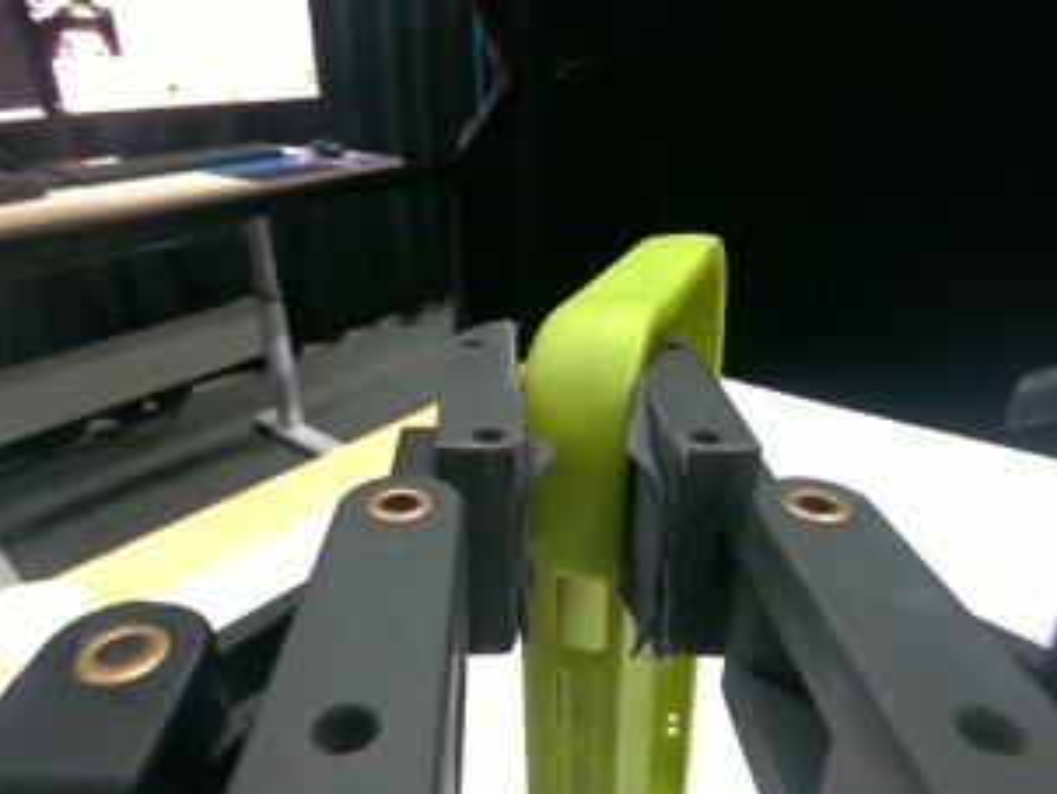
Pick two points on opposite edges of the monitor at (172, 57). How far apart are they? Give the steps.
Actual size ~ 55.9 cm
Edge pixels: (43, 57), (313, 57)
Size in the image = 313 - 43 = 270 px
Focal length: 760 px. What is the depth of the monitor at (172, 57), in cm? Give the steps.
Depth = focal length * actual size / size in the image = 760 * 55.9 / 270 = 157.3 cm
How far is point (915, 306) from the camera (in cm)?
115.5
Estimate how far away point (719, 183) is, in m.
1.36
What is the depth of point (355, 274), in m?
2.57
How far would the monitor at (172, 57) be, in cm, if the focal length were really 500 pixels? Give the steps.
Depth = focal length * actual size / size in the image = 500 * 55.9 / 270 = 103.5 cm
